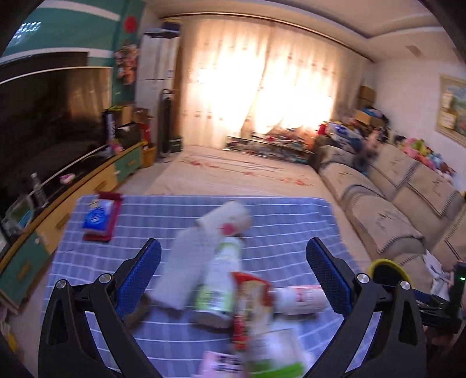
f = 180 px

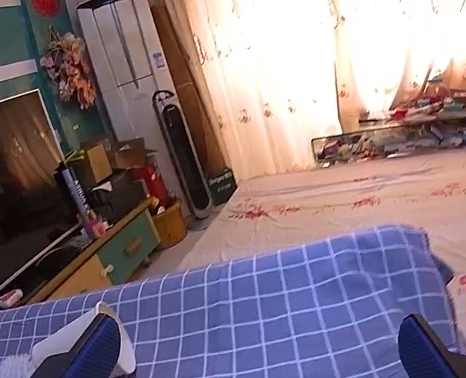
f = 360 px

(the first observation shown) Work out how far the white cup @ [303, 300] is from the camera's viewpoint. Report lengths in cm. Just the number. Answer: 20
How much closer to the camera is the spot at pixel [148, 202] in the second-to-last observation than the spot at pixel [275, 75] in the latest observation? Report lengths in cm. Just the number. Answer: 223
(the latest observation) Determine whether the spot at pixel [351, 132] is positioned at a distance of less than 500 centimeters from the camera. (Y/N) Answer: Y
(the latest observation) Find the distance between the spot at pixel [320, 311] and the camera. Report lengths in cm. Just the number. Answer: 30
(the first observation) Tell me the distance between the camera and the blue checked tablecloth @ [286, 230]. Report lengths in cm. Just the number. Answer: 40
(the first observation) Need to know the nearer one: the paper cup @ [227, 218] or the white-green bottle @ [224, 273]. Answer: white-green bottle
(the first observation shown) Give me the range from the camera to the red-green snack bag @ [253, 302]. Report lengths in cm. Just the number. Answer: 20
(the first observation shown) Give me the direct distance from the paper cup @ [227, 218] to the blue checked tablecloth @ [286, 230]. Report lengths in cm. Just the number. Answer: 16
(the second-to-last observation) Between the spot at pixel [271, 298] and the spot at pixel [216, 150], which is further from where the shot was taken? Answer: spot at pixel [216, 150]
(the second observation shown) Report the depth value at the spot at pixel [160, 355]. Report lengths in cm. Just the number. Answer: 31
